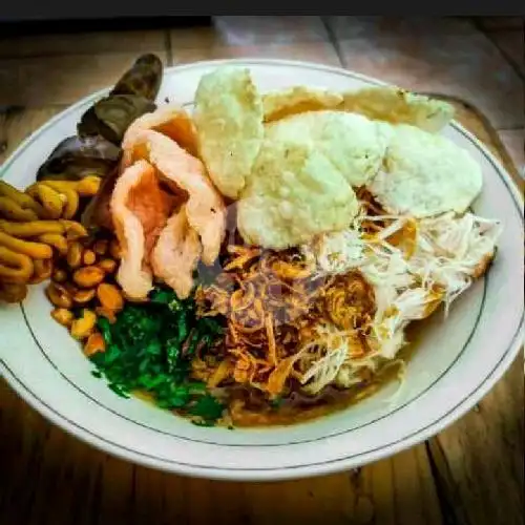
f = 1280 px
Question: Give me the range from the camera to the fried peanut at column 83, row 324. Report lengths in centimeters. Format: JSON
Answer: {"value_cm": 53.9}

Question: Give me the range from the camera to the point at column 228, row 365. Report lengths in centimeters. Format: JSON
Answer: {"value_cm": 53.4}

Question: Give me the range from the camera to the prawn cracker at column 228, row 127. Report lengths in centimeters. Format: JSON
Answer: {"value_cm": 53.5}

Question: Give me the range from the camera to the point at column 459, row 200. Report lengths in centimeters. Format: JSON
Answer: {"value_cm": 56.9}

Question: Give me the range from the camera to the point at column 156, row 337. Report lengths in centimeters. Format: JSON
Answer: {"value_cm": 54.0}

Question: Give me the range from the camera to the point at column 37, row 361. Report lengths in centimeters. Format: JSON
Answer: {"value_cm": 51.5}

